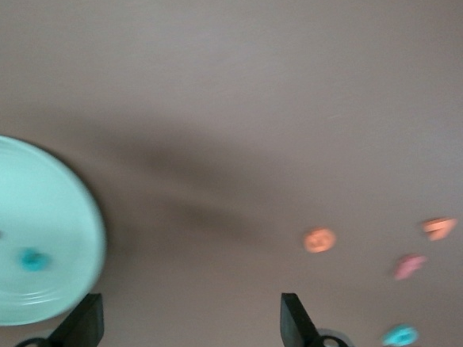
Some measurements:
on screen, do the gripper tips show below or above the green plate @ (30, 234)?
Below

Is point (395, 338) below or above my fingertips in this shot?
Below

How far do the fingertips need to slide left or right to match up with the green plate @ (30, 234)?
Left by 6.8 in

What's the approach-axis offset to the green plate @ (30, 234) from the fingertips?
About 5.7 in

